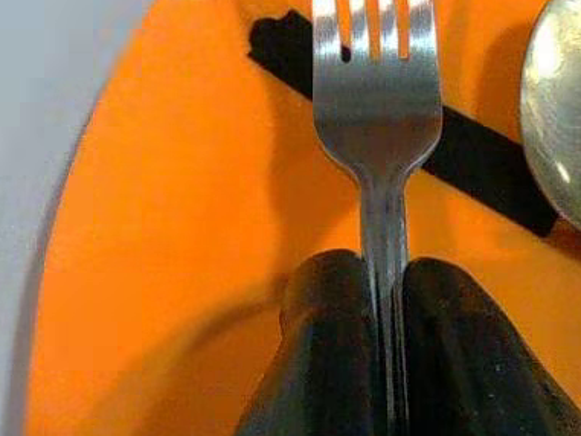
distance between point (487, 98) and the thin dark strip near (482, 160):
1.4 cm
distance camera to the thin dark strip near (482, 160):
12.0 cm
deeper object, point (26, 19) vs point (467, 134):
point (26, 19)
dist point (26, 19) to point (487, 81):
11.6 cm
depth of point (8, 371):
11.6 cm
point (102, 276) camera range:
11.2 cm
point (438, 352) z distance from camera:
7.0 cm
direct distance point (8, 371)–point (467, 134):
9.8 cm
